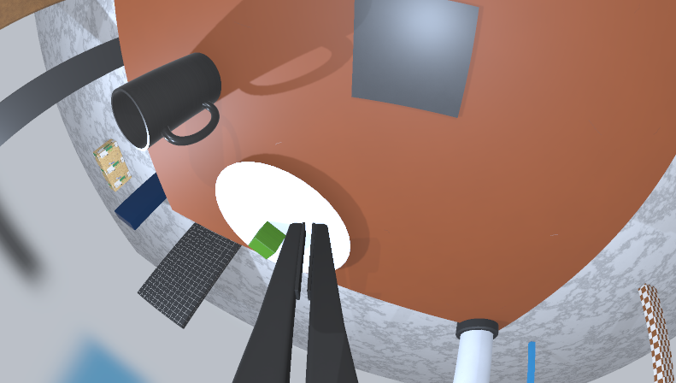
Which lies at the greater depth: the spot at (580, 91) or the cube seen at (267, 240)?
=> Looks like the cube seen at (267, 240).
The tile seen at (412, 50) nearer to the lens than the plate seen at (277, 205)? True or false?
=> True
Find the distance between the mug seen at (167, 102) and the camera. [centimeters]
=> Somewhere near 21.0 centimeters.
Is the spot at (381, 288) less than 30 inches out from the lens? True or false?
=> True
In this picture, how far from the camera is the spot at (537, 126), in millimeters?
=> I'd say 186 millimeters.
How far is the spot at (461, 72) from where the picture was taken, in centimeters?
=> I'd estimate 18.6 centimeters.
